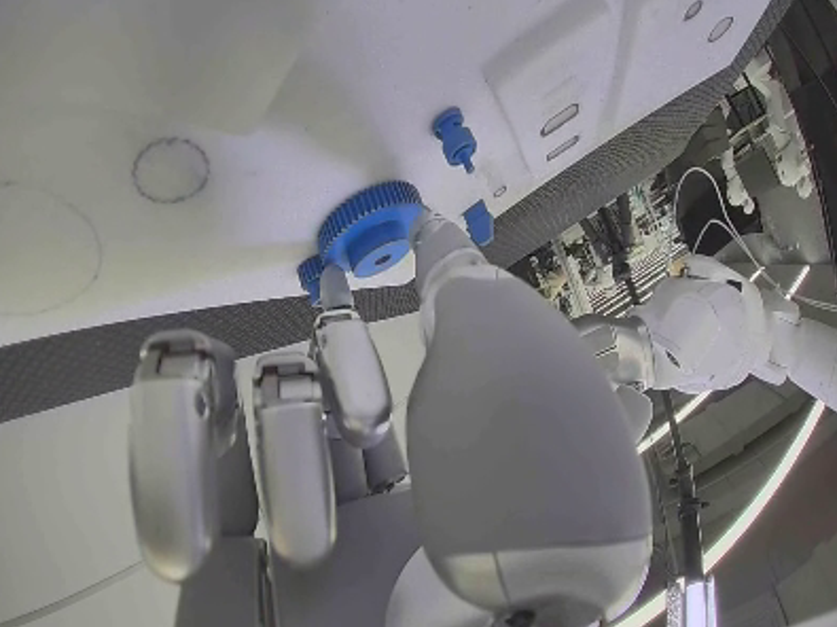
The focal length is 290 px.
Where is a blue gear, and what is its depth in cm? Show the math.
Position in the image: (367, 236)
Edges: (325, 261), (421, 198)
Apparent span = √((421 - 325)² + (261 - 198)²) = 115 px
Real span ≈ 5.6 cm
Depth = focal length × real span / apparent span = 290 × 5.6 / 115 = 14.1 cm
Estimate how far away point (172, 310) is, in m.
0.123
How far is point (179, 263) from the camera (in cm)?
9.9
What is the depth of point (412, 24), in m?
0.064
